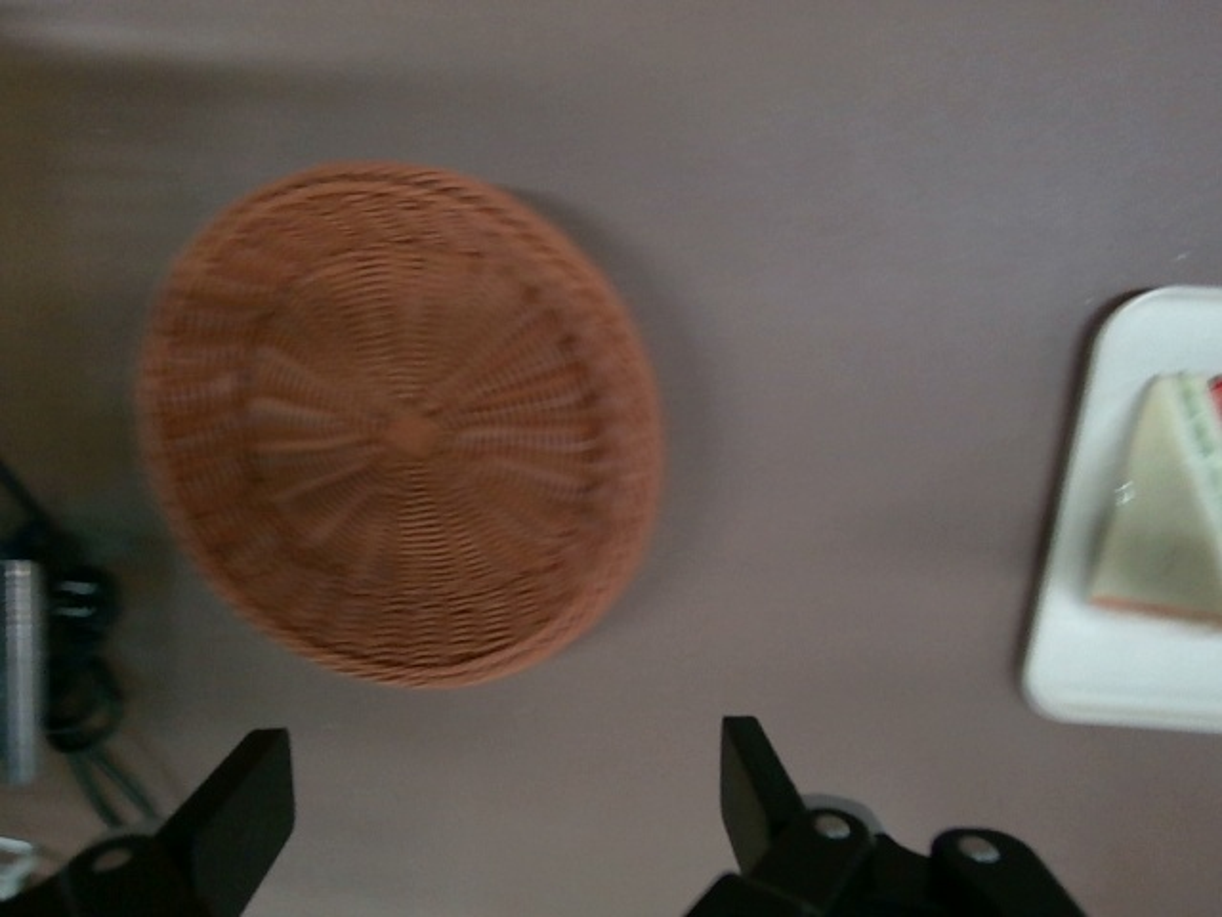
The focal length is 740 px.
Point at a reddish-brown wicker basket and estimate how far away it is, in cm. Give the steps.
Position in the image: (401, 421)
Endpoints: (140, 395), (660, 453)
Size in pixels = sqrt((660 - 140)**2 + (453 - 395)**2) = 523 px
Real size ~ 28.6 cm
Distance = focal length * real size / size in pixels = 740 * 28.6 / 523 = 40.5 cm
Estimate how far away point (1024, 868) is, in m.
0.09
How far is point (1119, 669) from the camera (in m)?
0.46
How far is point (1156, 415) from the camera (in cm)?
41.9
